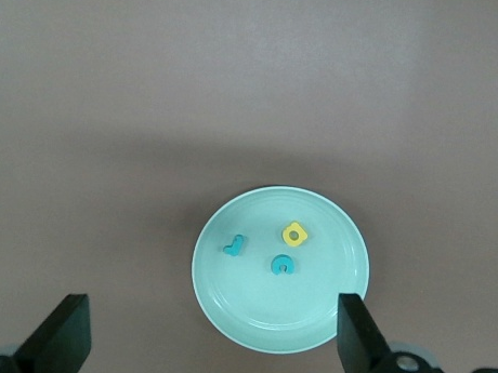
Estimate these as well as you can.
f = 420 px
[INFO] TCP correction for the green plate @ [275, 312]: 50 millimetres right; 165 millimetres down
[INFO] approach-axis distance from the gripper tips to the green plate: 316 millimetres
